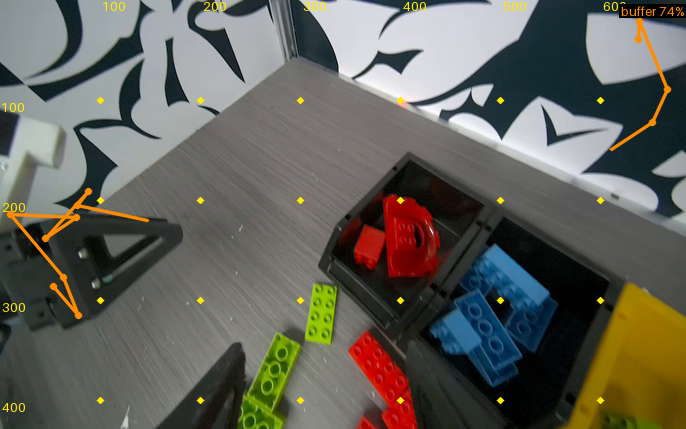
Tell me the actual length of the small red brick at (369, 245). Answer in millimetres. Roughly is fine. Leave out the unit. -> 47
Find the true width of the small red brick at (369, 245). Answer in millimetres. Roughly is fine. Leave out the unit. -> 33
